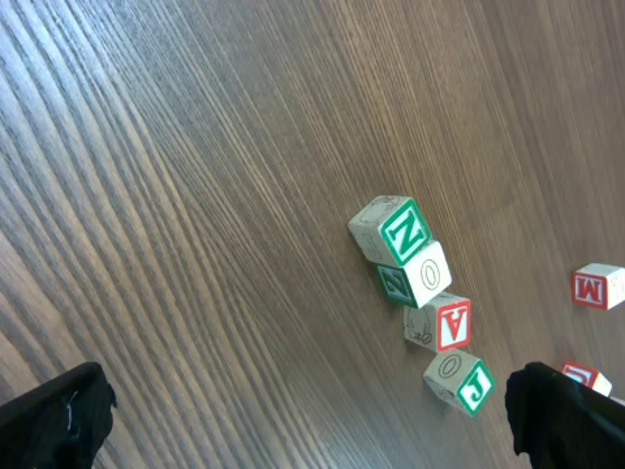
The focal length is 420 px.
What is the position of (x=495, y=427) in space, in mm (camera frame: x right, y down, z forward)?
(150, 158, 342)

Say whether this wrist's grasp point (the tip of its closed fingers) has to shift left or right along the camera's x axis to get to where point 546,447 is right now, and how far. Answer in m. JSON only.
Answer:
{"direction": "right", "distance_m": 0.048}

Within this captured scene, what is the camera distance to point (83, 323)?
0.620 ft

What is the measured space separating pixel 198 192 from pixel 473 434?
28.2 cm

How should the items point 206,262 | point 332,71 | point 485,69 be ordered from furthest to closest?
1. point 485,69
2. point 332,71
3. point 206,262

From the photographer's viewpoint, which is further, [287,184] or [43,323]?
[287,184]

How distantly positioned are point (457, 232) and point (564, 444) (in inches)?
8.98

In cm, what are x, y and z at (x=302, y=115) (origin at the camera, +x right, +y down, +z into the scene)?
(-0.5, -6.5, 23.0)

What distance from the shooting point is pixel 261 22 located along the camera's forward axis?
21.4 cm

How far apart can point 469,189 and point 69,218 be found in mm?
246

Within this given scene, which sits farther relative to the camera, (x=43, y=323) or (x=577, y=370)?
(x=577, y=370)

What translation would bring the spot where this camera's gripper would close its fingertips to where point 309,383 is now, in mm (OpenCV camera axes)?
(-2, 54, 154)

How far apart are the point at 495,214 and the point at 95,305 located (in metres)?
0.270

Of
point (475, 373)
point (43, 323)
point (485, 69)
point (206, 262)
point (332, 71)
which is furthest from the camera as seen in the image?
point (485, 69)

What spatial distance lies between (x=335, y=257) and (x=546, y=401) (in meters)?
0.169

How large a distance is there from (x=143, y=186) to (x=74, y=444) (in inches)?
5.20

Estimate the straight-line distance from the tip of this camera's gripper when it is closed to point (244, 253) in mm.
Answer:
134

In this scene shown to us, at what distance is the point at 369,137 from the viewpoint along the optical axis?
0.829 ft

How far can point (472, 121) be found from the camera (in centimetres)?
29.3

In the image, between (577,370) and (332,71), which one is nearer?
(332,71)

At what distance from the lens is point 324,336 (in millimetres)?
252

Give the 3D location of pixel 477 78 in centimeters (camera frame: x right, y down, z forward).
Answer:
(11.4, -10.8, 29.1)

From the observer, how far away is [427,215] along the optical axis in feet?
0.925

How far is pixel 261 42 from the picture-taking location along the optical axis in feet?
0.705

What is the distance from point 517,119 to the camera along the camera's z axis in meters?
0.316

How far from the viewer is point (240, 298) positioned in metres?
0.223

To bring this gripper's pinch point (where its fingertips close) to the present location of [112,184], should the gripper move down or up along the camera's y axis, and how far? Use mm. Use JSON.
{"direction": "up", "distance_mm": 56}
